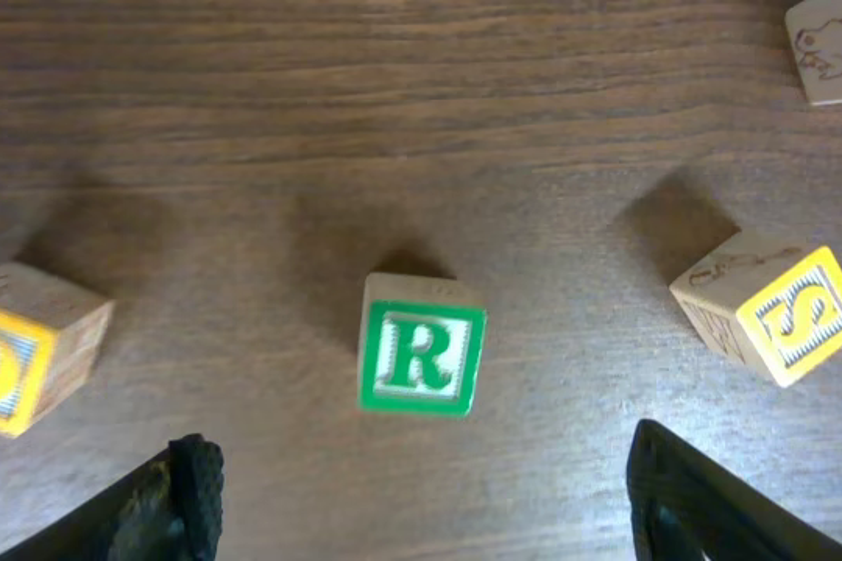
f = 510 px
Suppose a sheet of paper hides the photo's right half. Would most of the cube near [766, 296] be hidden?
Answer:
Yes
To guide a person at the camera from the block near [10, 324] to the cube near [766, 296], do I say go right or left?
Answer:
Right
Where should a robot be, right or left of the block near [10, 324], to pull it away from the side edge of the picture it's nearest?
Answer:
Right
